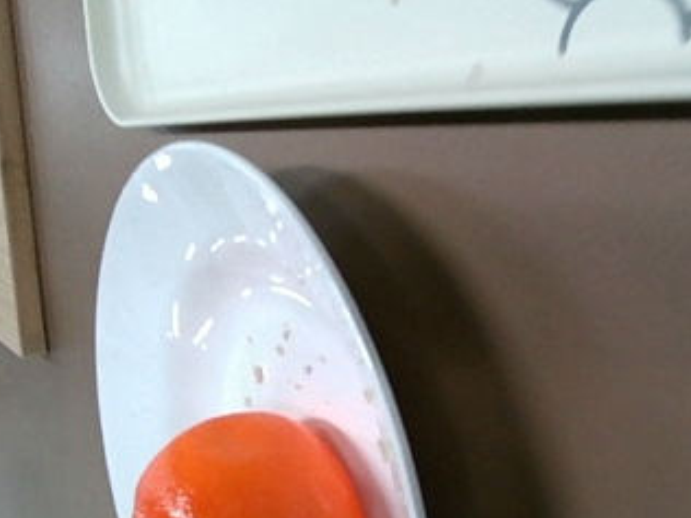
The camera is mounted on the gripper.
Pixel column 329, row 29 has a depth from the camera of 24.4 centimetres.
Pixel column 595, row 307 has a depth from the camera of 17.4 centimetres.
Pixel column 628, row 289 has a depth from the camera of 16.7 centimetres.
